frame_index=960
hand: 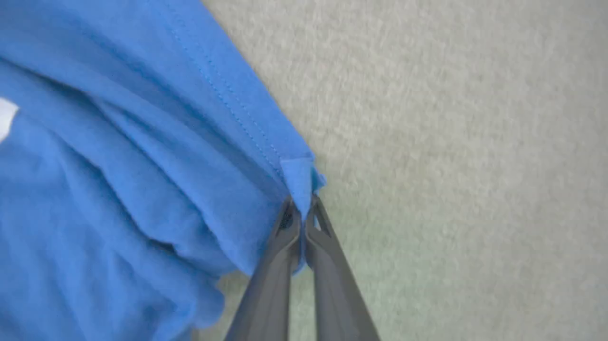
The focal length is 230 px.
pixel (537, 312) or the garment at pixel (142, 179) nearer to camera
That would be the garment at pixel (142, 179).

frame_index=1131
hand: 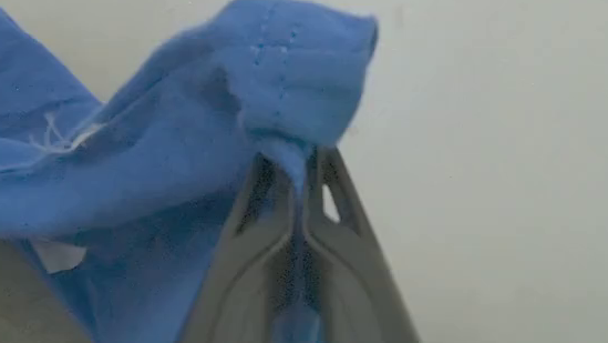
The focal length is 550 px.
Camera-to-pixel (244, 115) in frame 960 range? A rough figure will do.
It's 10 cm away.

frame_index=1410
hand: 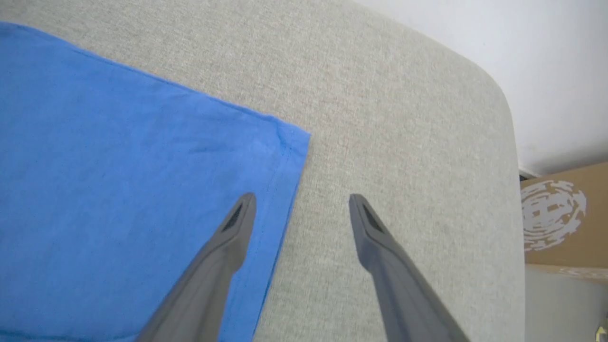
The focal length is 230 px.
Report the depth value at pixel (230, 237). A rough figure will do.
The depth is 8 cm.

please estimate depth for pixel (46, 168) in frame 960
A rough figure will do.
Its depth is about 8 cm.

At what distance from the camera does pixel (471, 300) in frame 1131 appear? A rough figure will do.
It's about 39 cm away.

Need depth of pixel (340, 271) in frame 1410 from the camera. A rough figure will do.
Roughly 17 cm from the viewpoint.

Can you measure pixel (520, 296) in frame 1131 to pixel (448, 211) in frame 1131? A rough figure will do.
About 7 cm.

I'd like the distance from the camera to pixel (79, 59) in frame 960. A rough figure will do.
Approximately 8 cm.

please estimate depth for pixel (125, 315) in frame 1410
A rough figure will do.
It's roughly 13 cm from the lens.

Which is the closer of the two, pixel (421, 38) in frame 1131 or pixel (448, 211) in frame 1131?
The nearer one is pixel (421, 38) in frame 1131.

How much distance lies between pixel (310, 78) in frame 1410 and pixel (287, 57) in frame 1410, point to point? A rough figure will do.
~3 cm

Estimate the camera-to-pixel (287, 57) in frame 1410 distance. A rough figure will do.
That's 21 cm.

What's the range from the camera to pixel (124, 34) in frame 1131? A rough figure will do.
Roughly 41 cm from the viewpoint.

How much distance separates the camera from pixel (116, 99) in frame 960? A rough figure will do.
That's 8 cm.

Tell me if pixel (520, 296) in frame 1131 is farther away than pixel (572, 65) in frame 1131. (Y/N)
Y

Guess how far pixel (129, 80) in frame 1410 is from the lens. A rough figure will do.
16 cm or so.

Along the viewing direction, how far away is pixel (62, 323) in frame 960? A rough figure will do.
It's roughly 8 cm from the lens.

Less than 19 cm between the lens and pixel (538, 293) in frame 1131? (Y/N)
N

